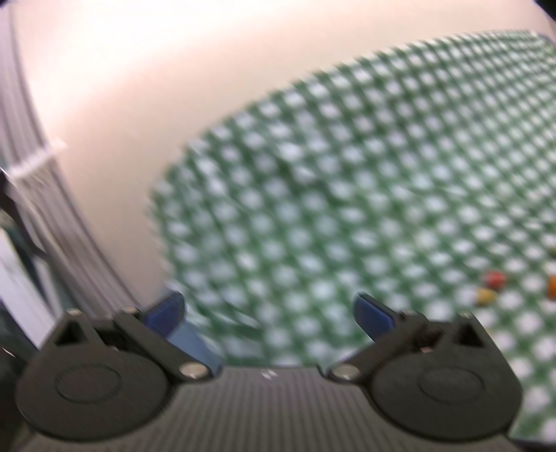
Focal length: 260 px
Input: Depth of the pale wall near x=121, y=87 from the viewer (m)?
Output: 0.629
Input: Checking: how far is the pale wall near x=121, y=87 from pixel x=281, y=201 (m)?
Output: 0.641
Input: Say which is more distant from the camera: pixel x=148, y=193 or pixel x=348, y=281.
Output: pixel x=148, y=193
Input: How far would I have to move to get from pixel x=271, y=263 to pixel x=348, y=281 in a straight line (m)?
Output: 0.159
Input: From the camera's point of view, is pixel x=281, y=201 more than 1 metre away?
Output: No.
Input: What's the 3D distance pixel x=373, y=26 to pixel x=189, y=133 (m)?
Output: 0.642
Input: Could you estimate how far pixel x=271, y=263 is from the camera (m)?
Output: 0.519
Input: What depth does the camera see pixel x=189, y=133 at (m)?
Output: 0.680
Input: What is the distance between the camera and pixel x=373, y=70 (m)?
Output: 0.504
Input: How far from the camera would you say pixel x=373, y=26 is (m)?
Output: 0.536
